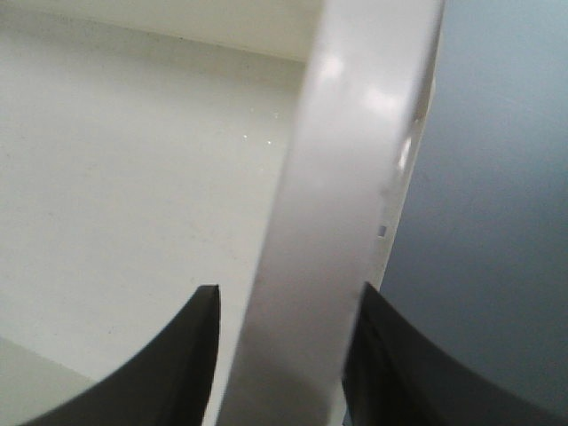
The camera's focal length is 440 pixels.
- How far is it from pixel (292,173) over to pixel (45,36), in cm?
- Roughly 34.1 cm.
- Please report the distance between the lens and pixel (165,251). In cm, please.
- Roughly 30.5 cm.
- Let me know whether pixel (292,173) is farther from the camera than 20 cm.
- No.
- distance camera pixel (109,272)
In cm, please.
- Roughly 31.9 cm.
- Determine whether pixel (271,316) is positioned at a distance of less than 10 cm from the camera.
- Yes.
